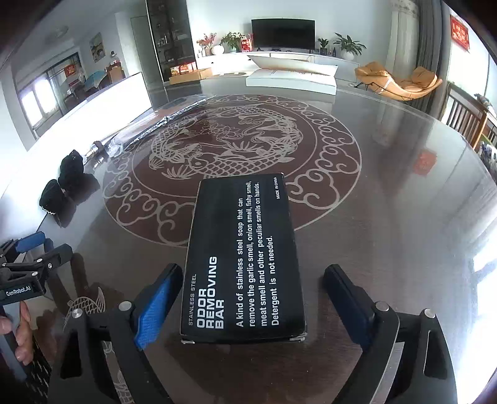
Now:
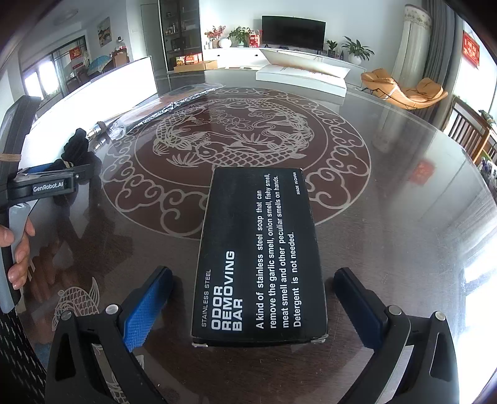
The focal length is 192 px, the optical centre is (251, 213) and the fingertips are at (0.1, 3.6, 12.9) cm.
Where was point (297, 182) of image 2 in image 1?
[277, 187]
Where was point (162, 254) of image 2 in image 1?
[160, 262]
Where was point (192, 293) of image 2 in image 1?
[181, 296]
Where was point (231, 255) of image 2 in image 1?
[214, 260]
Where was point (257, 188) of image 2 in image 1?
[238, 196]
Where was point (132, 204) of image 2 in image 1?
[131, 218]
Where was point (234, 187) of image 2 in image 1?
[217, 197]
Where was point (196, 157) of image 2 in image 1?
[189, 169]
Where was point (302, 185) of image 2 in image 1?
[282, 189]
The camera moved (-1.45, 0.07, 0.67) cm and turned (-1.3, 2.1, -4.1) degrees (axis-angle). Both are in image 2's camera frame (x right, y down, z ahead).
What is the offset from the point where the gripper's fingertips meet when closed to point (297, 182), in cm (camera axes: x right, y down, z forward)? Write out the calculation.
Match in image 1: (277, 187)
Lens distortion: small
Without the rotation = (277, 187) rotated by (1.3, -2.1, 4.1) degrees = (272, 184)
Disparity in x = 272 - 297 = -25 px
Pixels from centre = 272 - 251 = 21 px
Depth = (focal length * move right - pixels from centre * move ahead) / disparity = (192 * (-1.45) - 21 * 0.67) / (-25) = (-278.4 - 14.07) / (-25) = -292.47 / (-25) = 11.7 cm
Right of the camera = (x - centre x) * depth / focal length = (297 - 251) * 11.7 / 192 = 2.8 cm
Down from the camera = (y - centre y) * depth / focal length = (182 - 213) * 11.7 / 192 = -1.9 cm
From the fingertips = (right, down, depth) - fingertips = (2.8, -1.9, 11.7) - (0.1, 3.6, 12.9) = (2.7, -5.5, -1.2) cm
Is that point where the fingertips would close? no
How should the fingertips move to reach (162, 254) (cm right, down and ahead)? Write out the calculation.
Match in image 1: (160, 262)
Lens distortion: too large to triangulate
Depth ≈ 12.5 cm
Right of the camera ≈ -6.4 cm
Down from the camera ≈ 2.9 cm
From the fingertips = (right, down, depth) - fingertips = (-6.4, 2.9, 12.5) - (0.1, 3.6, 12.9) = (-6.5, -0.7, -0.4) cm
Is that point where the fingertips would close? no
